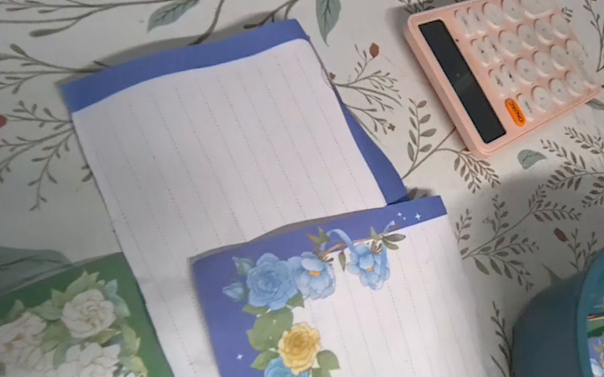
In three-dimensional space, how far apart are pixel (563, 119) and pixel (335, 1)? 6.4 in
How long would a straight line from pixel (513, 215) to pixel (82, 306) be? 8.2 in
Looking at this photo, what's the depth of pixel (513, 215)? 10.6 in
